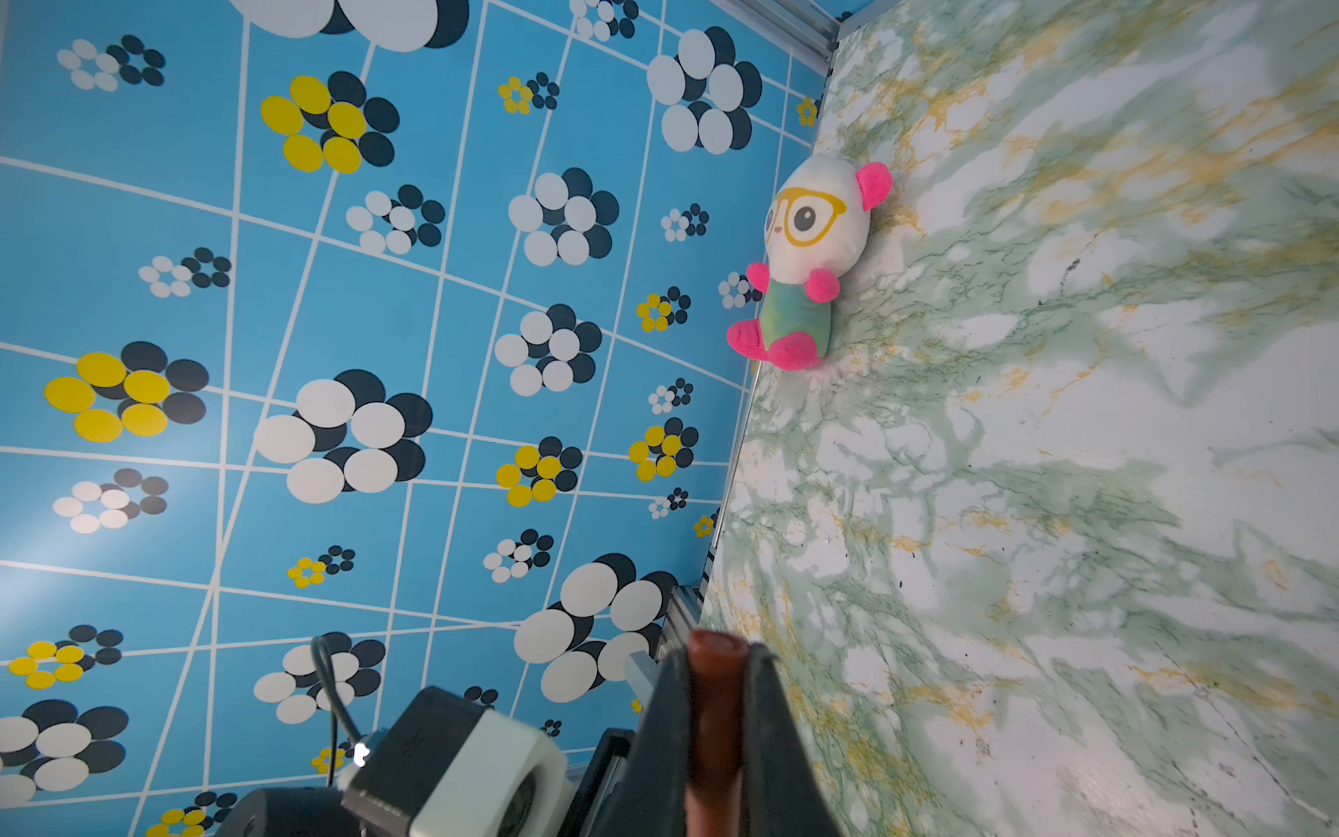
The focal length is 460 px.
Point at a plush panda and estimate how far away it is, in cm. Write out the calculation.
Position in the image: (816, 231)
Edge pixels: (765, 241), (844, 272)
Apparent size = sqrt((844 - 765)^2 + (272 - 241)^2) = 85 px
True size ≈ 8.3 cm
Distance from the camera = focal length * true size / apparent size = 460 * 8.3 / 85 = 44.9 cm
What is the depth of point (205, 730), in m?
0.49
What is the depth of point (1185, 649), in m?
0.23
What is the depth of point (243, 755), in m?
0.51
